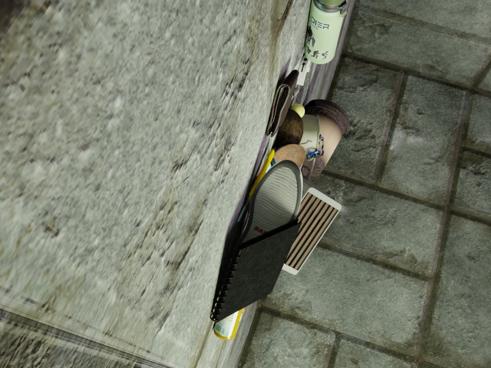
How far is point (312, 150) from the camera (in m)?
1.415
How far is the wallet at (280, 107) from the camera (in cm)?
102.0
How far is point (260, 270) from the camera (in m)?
1.005
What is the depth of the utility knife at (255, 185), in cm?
105.2
